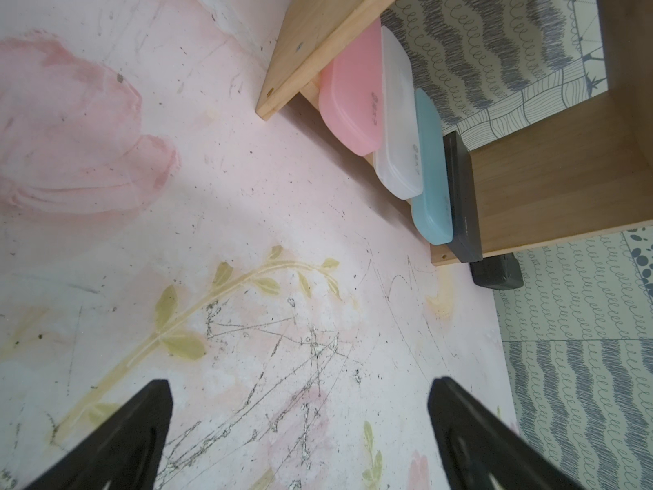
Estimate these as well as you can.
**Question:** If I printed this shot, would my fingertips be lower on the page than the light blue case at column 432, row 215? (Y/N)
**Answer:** Y.

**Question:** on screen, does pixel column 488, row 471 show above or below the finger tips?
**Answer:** In the image, pixel column 488, row 471 is below the finger tips.

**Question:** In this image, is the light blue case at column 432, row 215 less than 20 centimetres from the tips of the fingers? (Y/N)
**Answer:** N

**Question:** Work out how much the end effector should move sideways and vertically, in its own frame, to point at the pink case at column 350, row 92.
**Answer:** In the end effector's frame, pointing the fingers straight at the pink case at column 350, row 92 calls for a shift of 4.4 centimetres right and 8.6 centimetres up.

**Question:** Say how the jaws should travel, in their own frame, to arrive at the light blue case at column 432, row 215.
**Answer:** Move the gripper 15.0 centimetres right, 3.1 centimetres down and 22.7 centimetres forward.

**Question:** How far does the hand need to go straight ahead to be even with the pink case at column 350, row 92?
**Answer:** 20.8 centimetres forward.

